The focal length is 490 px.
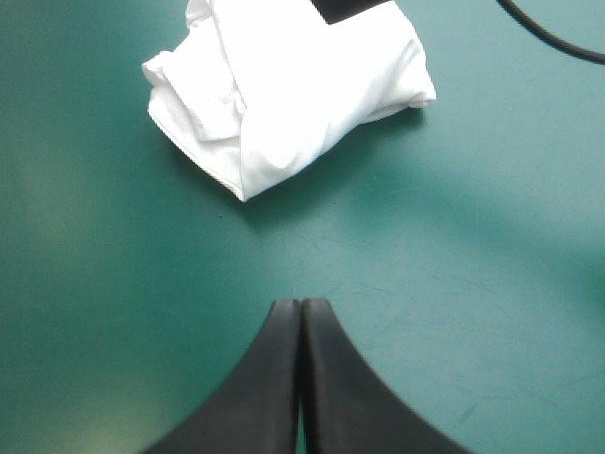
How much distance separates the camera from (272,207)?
412mm

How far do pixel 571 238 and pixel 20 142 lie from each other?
1.553 ft

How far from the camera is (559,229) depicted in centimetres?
39.3

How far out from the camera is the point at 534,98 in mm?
427

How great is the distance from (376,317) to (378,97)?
0.172 m

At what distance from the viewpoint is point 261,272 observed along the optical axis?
1.300 feet

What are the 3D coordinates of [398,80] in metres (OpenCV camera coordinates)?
(0.077, -0.118, 0.395)

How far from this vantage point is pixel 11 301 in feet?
1.314

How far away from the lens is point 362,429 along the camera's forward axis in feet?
0.225

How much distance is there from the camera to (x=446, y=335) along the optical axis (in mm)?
374

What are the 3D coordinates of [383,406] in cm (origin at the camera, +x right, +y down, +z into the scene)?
(1.2, 2.6, 7.5)

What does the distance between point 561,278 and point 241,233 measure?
0.820 feet

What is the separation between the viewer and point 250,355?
90 mm

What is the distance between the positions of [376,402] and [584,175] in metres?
0.400

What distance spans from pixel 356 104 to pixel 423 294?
0.154 m

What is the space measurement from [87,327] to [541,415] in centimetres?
33.9

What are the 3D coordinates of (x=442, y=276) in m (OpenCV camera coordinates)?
(0.108, 0.038, 0.386)

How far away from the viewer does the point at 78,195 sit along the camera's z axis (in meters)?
0.426
